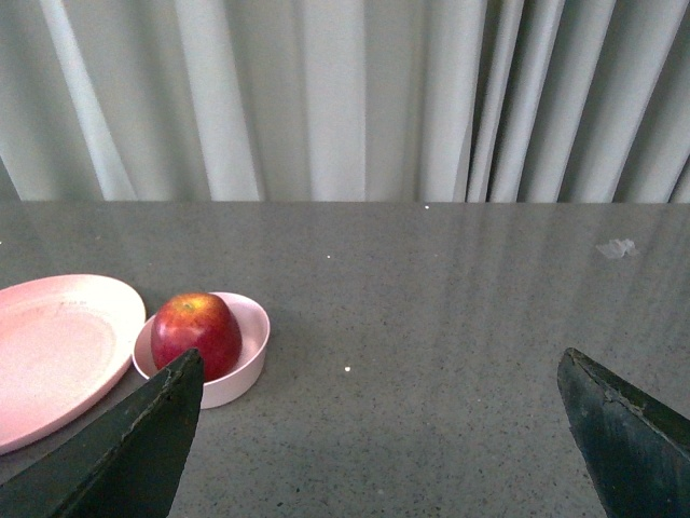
Report the depth value at the apple at 195,329.
0.350 m

From fingertips to the plate at 54,356, what's the distance?
0.432 m

distance left right from fingers to the apple at 195,329?
Left 0.131 m

